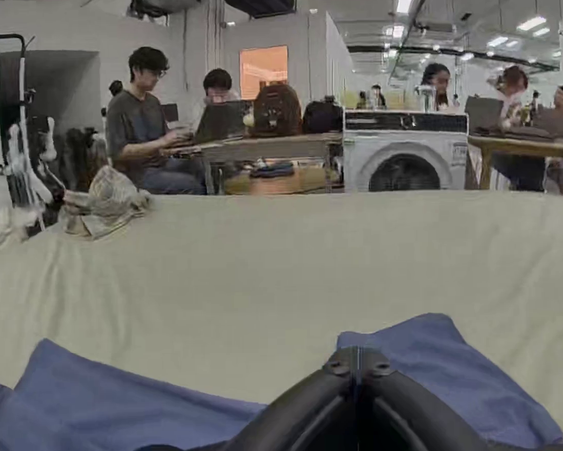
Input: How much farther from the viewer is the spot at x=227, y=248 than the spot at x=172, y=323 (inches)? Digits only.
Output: 9.0
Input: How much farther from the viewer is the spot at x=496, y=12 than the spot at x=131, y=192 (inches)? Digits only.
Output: 141.9
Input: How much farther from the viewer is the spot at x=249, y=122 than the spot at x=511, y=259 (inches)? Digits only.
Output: 37.7
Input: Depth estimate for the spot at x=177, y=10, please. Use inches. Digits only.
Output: 190.9
